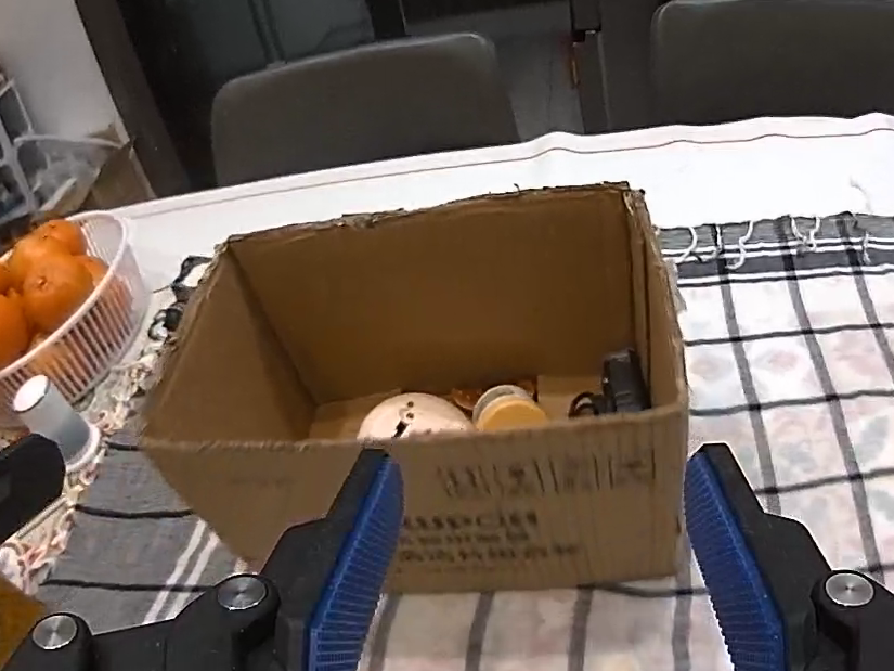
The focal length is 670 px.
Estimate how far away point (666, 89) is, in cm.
71.5
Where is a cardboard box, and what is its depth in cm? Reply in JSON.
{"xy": [310, 323], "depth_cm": 39.4}
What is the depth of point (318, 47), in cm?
158.2
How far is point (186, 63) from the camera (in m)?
1.596
